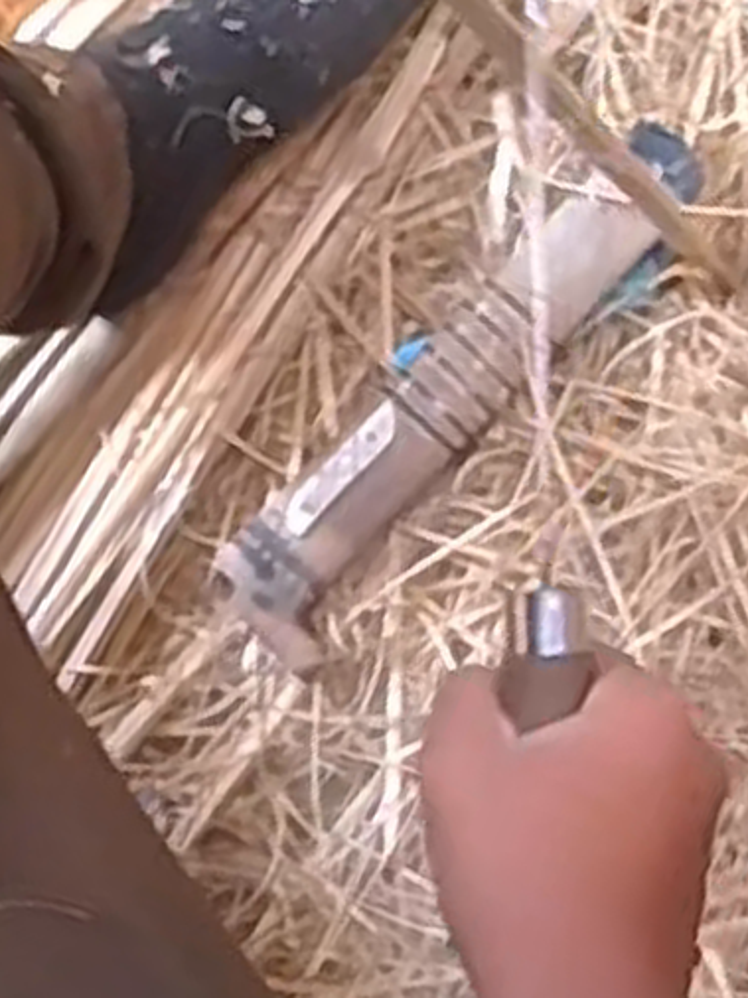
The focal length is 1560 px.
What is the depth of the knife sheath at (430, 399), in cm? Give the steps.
Opposite edges: (663, 124), (252, 629)
True size ≈ 29.6 cm
Size in pixels = sqrt((663 - 252)^2 + (629 - 124)^2) = 651 px
Distance = focal length * true size / size in pixels = 1560 * 29.6 / 651 = 70.9 cm
